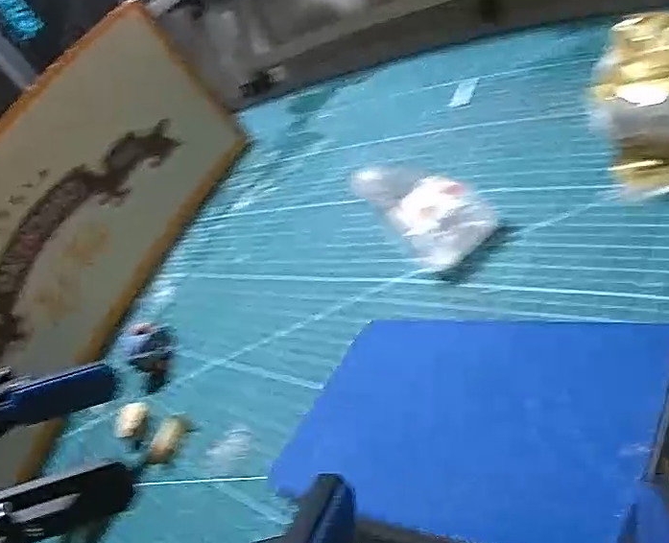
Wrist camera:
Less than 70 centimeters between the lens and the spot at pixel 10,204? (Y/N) Y
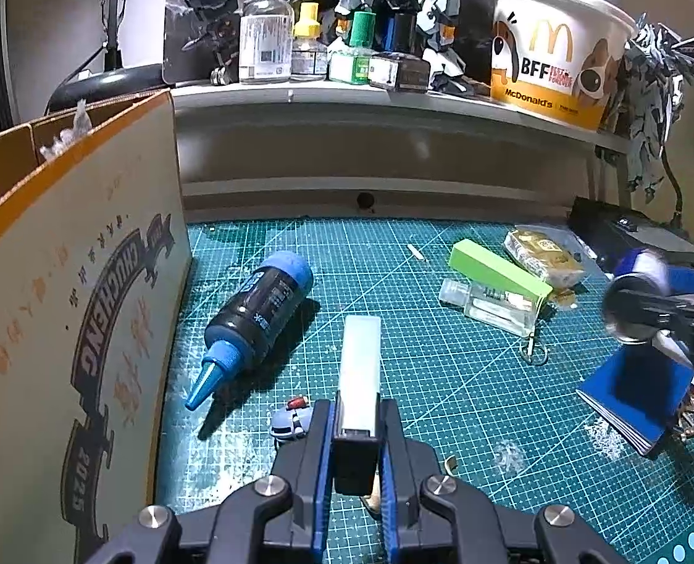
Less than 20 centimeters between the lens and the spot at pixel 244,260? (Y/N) N
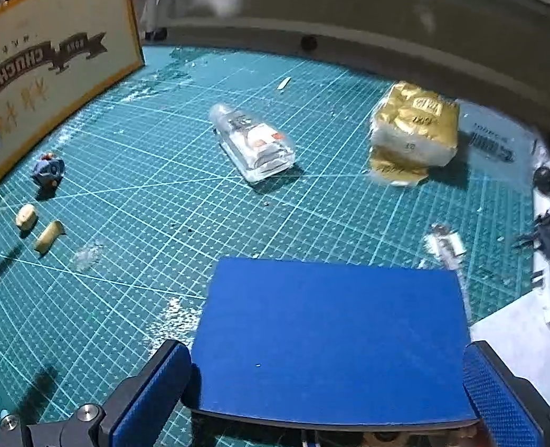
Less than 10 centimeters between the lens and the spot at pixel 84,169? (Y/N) N
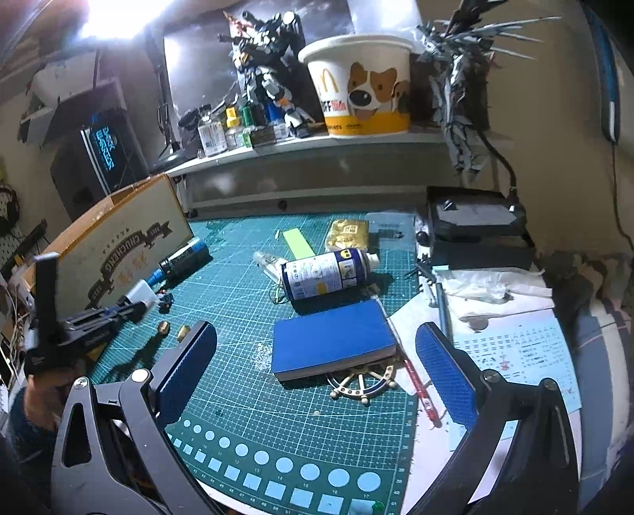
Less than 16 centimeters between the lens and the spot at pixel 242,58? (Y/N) N
